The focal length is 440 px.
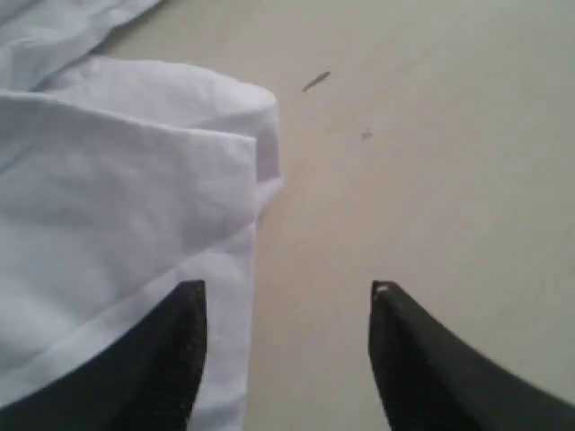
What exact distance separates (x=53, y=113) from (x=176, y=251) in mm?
71

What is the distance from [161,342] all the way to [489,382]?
5.8 centimetres

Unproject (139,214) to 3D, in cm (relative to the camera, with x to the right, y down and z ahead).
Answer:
(-5.9, 0.8, 18.0)

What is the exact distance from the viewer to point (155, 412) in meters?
0.078

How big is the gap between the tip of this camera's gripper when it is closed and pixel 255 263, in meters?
0.070

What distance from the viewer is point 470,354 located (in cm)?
8.1

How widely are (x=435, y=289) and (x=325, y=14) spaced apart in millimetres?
128

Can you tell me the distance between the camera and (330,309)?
0.189 m

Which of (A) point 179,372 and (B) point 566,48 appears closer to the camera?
(A) point 179,372

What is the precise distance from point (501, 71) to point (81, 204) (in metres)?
0.189

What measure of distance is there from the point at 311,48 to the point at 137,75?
73 millimetres

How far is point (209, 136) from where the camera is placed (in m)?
0.179

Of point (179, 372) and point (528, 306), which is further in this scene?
point (528, 306)

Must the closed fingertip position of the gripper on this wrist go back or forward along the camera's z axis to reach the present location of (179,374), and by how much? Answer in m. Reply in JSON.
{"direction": "back", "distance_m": 0.025}

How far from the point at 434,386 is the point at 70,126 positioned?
0.158m

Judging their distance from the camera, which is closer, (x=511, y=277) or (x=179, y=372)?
(x=179, y=372)

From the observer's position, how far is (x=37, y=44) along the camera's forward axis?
0.165 metres

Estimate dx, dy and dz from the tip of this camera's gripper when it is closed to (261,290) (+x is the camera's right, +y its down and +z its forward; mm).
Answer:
(-12, 8, 67)

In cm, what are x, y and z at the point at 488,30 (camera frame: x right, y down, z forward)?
(9.0, -7.4, 19.8)

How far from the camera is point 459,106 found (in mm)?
197

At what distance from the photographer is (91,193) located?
0.585ft

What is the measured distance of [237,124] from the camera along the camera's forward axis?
184mm

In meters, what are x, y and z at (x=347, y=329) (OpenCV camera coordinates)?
(0.026, 0.058, 0.190)

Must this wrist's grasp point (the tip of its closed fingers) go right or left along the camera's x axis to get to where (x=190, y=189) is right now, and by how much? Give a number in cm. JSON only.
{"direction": "left", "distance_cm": 4.0}

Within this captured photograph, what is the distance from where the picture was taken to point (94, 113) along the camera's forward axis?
173 mm
